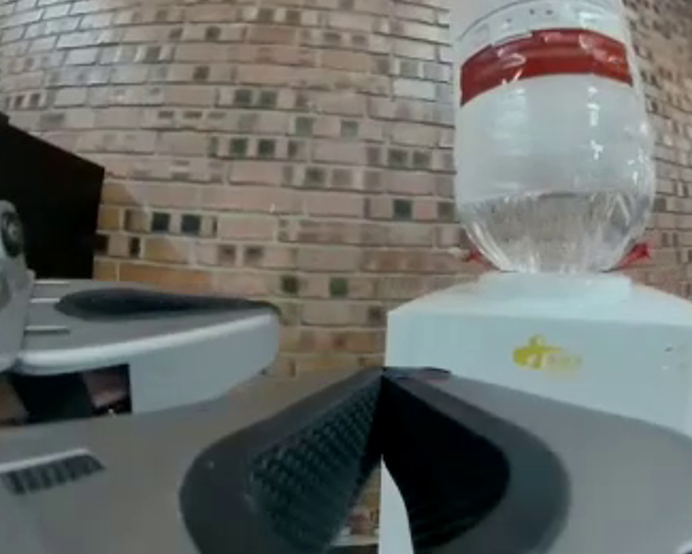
<question>Do you think the spot at pixel 420,169 or the dispenser at 561,363 is closer to the camera?</question>
<answer>dispenser at 561,363</answer>
<question>How far is the spot at pixel 228,180 from where the picture was taken? Use inches. Leave out the unit.</question>
<answer>26.8</answer>
<question>Between the dispenser at 561,363 and the spot at pixel 499,258, what's the distance? Use inches. Leave out the unit.</question>
<answer>5.8</answer>
<question>The spot at pixel 373,288: less than 50 inches from camera? Answer yes or no.</question>
<answer>yes</answer>
<question>Say the depth of the spot at pixel 175,199. Use inches. Leave out the unit.</question>
<answer>26.7</answer>
<question>What distance separates the spot at pixel 499,258 from the camera? Use inches. Leave out the unit.</question>
<answer>13.1</answer>
